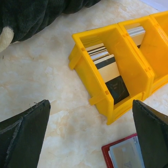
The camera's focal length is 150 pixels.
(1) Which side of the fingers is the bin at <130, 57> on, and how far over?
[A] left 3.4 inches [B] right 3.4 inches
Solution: [B]
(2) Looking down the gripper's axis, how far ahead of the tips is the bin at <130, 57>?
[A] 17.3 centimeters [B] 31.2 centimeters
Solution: [A]
